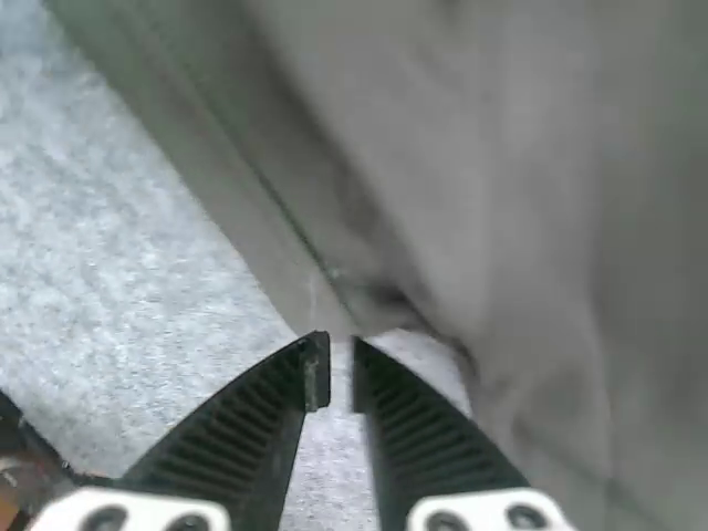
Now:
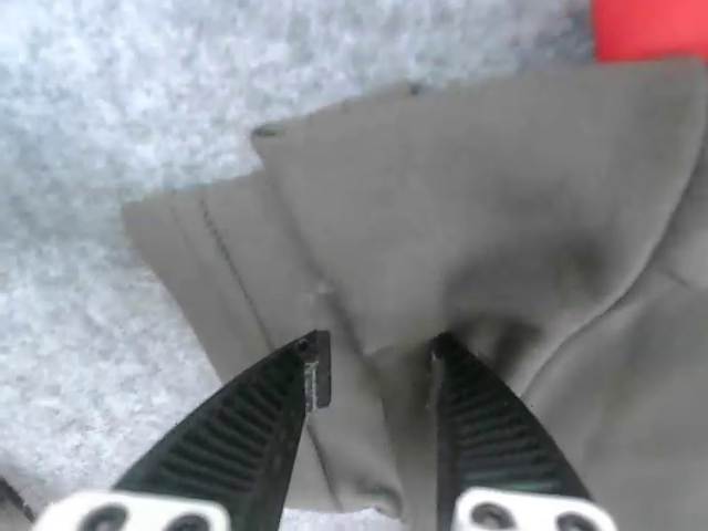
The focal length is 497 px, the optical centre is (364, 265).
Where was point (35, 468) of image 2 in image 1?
[58, 405]
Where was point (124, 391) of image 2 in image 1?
[110, 256]
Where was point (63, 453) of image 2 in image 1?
[78, 371]
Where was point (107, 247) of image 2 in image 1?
[42, 56]
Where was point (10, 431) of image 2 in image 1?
[20, 357]
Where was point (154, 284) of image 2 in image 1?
[96, 92]
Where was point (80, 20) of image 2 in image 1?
out of view
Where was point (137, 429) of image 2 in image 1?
[138, 310]
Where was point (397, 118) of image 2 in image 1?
out of view
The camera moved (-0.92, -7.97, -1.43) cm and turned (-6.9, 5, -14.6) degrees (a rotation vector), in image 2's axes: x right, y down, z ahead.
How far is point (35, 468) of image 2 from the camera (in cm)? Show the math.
Same point in image 1: (58, 405)
Lens distortion: small
With the camera's turn undone = (58, 405) rotated by (6.9, -5, 14.6) degrees = (-18, 260)
Parallax in y = 260 - 468 = -208 px
Pixels from centre = 260 - 265 = -5 px
Depth = (focal length * move down - pixels from centre * move ahead) / parallax = (497 * (-7.97) - (-5) * (-1.43)) / (-208) = (-3961.09 - 7.15) / (-208) = -3968.24 / (-208) = 19.1 cm
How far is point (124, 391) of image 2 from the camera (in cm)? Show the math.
Same point in image 1: (110, 256)
Lens distortion: small
With the camera's turn undone = (110, 256) rotated by (6.9, -5, 14.6) degrees = (67, 120)
Parallax in y = 120 - 391 = -271 px
Pixels from centre = 120 - 265 = -145 px
Depth = (focal length * move down - pixels from centre * move ahead) / parallax = (497 * (-7.97) - (-145) * (-1.43)) / (-271) = (-3961.09 - 207.35) / (-271) = -4168.44 / (-271) = 15.4 cm
